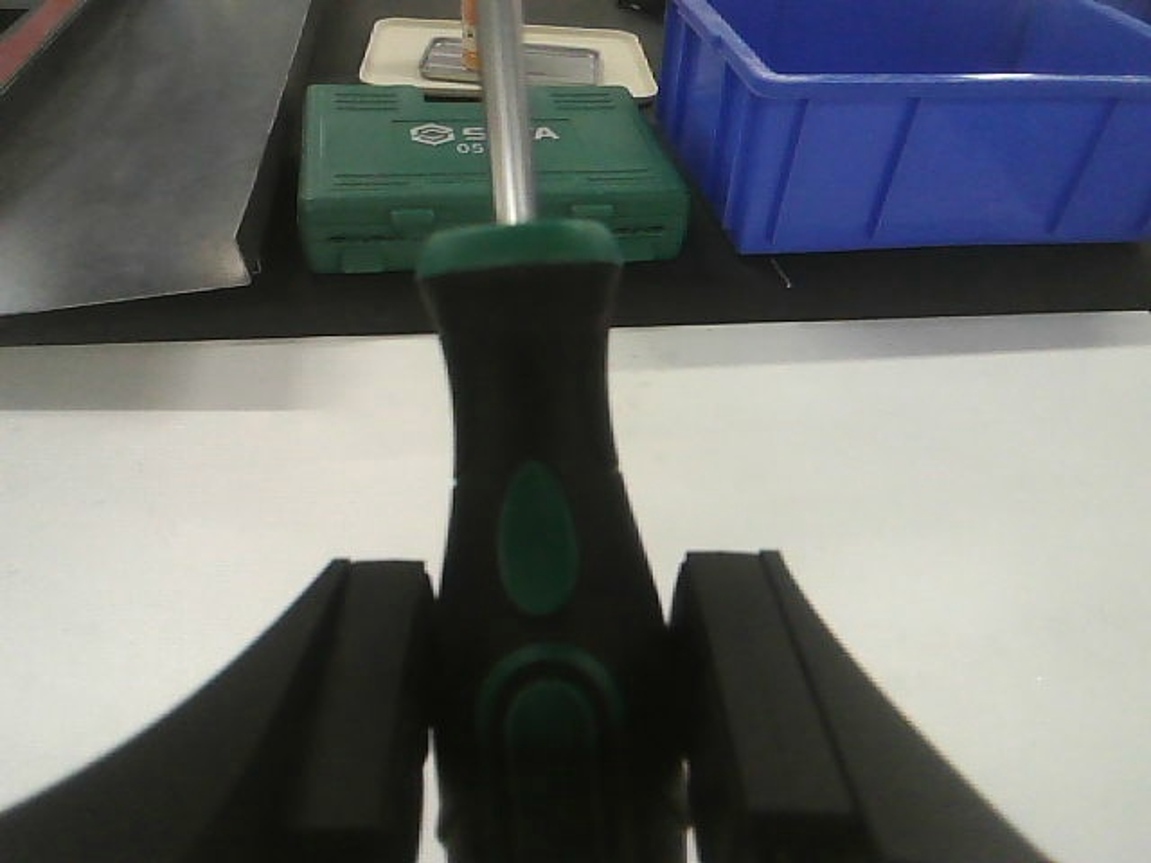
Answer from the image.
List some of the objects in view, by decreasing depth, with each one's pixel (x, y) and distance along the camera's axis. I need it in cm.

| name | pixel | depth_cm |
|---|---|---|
| beige plastic tray | [396, 47] | 121.7 |
| green plastic toolbox | [383, 169] | 78.2 |
| blue plastic bin | [804, 124] | 76.3 |

